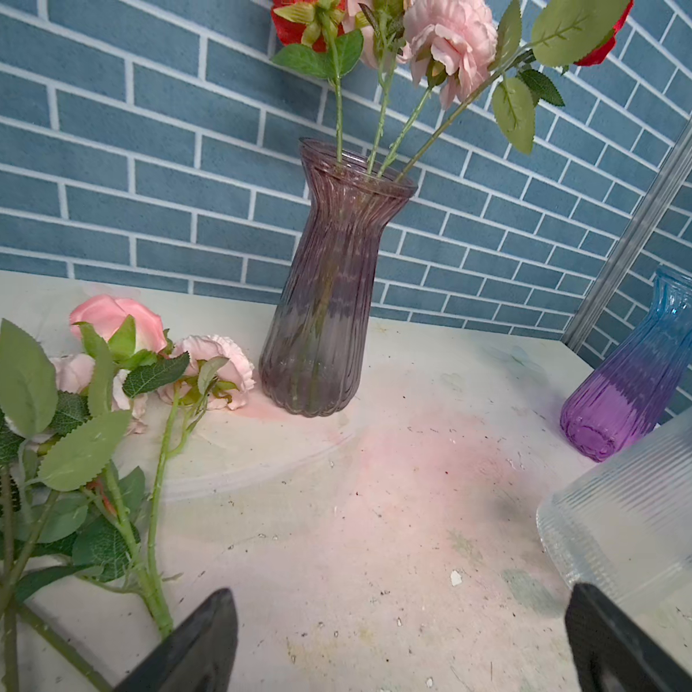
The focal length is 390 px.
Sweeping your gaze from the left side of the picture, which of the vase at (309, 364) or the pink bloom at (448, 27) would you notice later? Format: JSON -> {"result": "the pink bloom"}
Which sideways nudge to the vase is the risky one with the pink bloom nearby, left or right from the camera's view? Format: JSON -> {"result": "right"}
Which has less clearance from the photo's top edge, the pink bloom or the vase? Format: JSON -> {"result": "the pink bloom"}
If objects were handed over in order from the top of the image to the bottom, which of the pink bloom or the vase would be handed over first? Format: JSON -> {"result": "the pink bloom"}
